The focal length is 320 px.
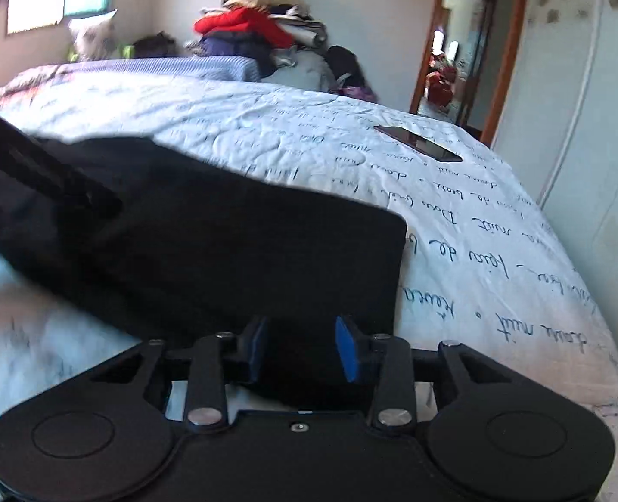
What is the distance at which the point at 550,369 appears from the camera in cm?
15.5

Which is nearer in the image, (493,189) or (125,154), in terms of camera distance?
(125,154)

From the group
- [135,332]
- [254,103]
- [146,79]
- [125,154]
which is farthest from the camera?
[146,79]

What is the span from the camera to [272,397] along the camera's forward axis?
0.126 m

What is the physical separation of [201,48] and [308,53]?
781 mm

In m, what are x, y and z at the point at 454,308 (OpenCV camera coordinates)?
(0.097, 0.038, 0.195)

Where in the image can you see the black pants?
(230, 247)

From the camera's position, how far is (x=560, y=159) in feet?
2.242

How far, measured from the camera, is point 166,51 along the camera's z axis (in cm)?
243.8

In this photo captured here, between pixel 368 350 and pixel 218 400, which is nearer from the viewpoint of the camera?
pixel 218 400

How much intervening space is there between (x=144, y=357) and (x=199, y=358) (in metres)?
0.016

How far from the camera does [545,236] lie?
30.7 centimetres

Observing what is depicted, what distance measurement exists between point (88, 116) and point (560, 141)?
46.79 inches

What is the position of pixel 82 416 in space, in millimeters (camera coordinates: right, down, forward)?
(-46, 34, 46)

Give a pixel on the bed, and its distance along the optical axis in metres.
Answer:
(471, 238), 0.269 metres

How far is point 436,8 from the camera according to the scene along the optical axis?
186.1 cm

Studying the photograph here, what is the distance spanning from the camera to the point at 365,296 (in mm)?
188

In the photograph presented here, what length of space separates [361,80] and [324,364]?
2.569 metres

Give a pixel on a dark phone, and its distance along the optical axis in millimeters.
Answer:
(419, 144), 499 millimeters

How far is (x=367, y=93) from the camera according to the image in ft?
7.410
